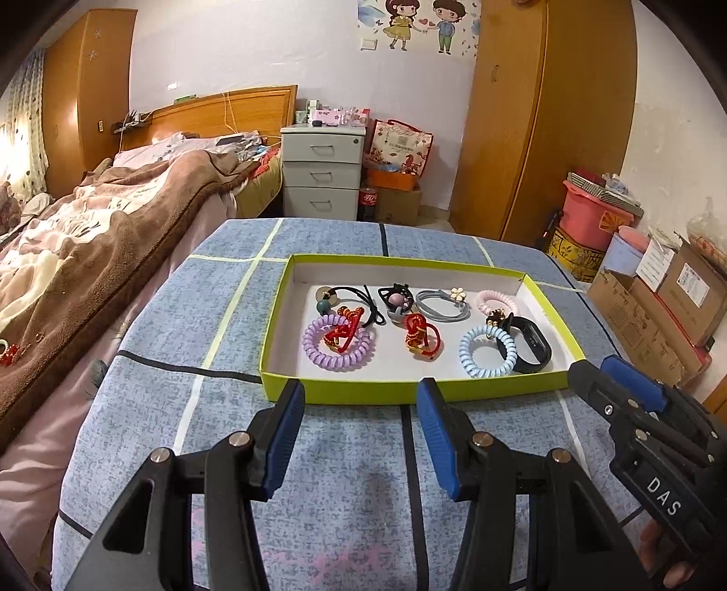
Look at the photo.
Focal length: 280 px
Which of the grey drawer cabinet at pixel (321, 171) and the flower at pixel (443, 305) is the camera farther from? Answer in JSON.
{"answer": "grey drawer cabinet"}

How far into the scene is the shallow lime-green tray at pixel (273, 346), counting from the camera (millimeters)? Answer in JSON.
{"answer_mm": 202}

between pixel (445, 430) and the black wristband at pixel (530, 343) which is further from camera
Answer in JSON.
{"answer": "black wristband at pixel (530, 343)"}

Is pixel (436, 234) less than 240 millimetres away from where the picture was taken? Answer in JSON.
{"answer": false}

Need depth of the wooden wardrobe at pixel (541, 118) from the camera. [millimeters] Answer in JSON.
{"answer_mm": 675}

What's the z-distance of pixel (527, 211) from the camera (millimeters)? Answer in JSON.
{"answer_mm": 935}

